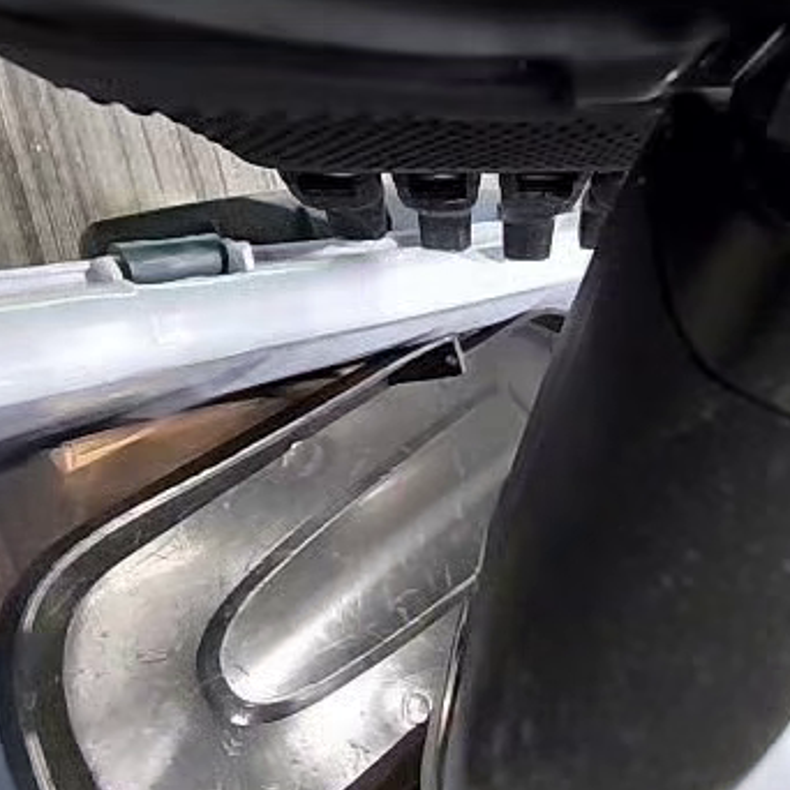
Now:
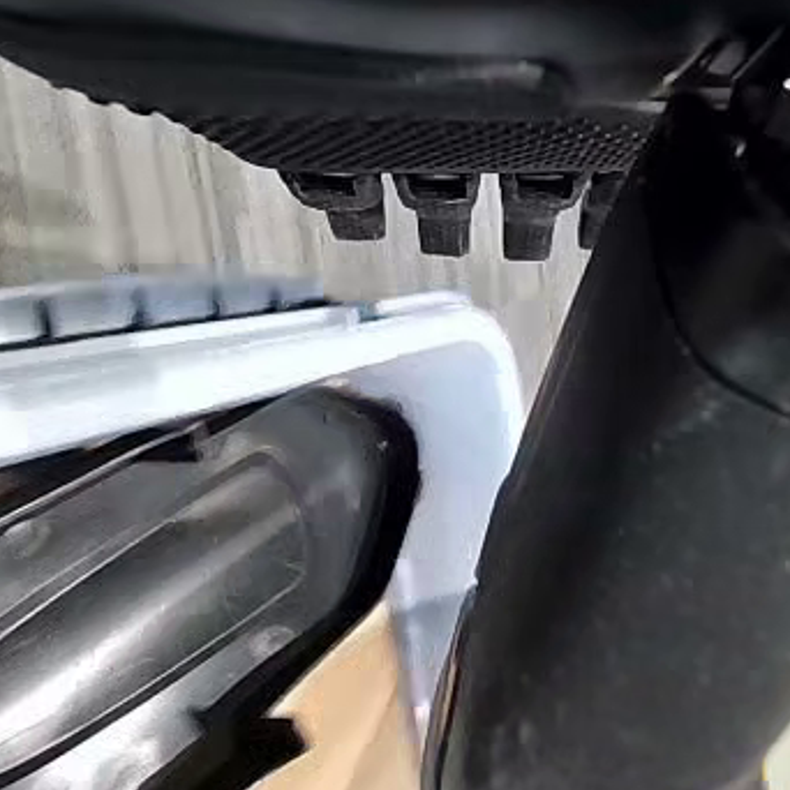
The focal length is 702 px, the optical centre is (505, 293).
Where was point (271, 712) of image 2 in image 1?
hidden
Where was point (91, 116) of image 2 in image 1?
hidden
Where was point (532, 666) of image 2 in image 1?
on the gripper
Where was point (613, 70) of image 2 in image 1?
on the gripper
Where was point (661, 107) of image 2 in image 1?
on the gripper
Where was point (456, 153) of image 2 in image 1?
on the gripper
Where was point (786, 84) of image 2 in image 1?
on the gripper
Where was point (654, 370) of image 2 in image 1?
on the gripper
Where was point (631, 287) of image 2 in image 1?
on the gripper
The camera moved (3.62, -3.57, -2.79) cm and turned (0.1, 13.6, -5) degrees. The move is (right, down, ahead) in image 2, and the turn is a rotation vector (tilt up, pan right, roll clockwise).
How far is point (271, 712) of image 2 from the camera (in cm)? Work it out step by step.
Match in image 1: hidden, so can't triangulate
Estimated depth ≈ 29.8 cm
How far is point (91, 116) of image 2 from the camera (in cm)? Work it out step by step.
Match in image 1: hidden, so can't triangulate
Estimated depth ≈ 64.6 cm
